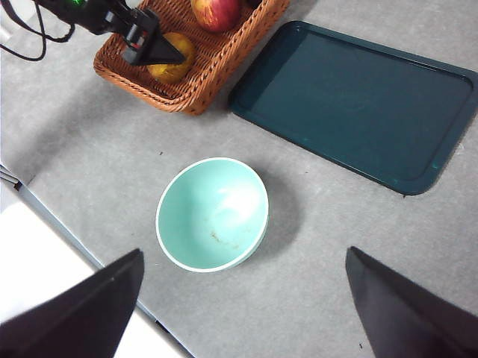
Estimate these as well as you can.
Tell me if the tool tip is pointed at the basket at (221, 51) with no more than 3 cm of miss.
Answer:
Nope
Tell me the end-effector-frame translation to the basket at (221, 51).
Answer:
2.9 cm to the left, 6.7 cm up, 33.1 cm forward
